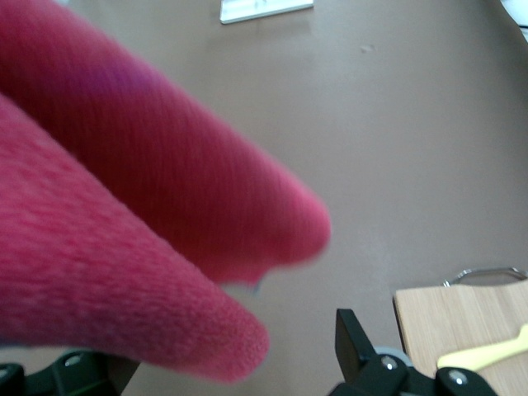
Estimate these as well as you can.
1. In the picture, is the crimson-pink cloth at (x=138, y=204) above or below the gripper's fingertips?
Above
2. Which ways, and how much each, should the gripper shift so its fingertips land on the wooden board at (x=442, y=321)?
Right: 22.1 cm, down: 10.8 cm and forward: 19.6 cm
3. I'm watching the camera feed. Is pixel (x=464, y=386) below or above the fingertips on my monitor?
Below
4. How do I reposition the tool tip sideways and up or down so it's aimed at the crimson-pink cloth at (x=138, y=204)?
Left: 4.1 cm and up: 6.1 cm
